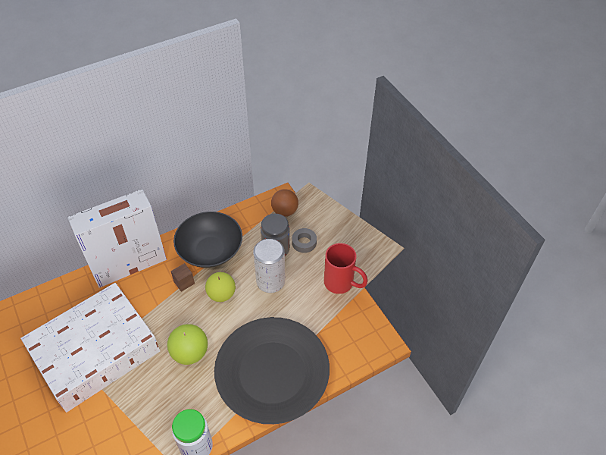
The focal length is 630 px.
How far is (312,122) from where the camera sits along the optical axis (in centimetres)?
270.4

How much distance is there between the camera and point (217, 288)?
1.360m

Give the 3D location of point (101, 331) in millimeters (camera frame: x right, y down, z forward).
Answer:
(-407, 209, 1284)

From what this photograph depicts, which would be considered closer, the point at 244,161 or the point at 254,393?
the point at 254,393

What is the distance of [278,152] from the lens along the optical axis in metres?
2.596

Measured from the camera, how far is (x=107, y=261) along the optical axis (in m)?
1.374

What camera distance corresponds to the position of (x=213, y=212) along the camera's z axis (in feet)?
4.932

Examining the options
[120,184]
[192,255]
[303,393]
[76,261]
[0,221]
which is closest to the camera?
[303,393]

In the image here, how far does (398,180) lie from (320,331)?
1.582 feet

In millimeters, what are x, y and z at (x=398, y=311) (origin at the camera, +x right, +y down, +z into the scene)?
(295, 260, 1969)

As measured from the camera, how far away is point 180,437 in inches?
43.44

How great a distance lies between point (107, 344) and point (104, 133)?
545 mm

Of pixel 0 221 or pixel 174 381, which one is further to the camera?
pixel 0 221

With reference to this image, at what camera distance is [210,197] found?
1911mm

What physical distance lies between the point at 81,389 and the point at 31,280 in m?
0.660

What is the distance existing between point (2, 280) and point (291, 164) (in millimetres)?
1199

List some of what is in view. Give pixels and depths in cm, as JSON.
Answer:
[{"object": "block", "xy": [182, 277], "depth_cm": 139.0}, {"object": "box", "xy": [118, 237], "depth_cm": 133.7}, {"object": "can", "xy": [270, 265], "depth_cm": 132.9}]

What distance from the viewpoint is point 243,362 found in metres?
1.311
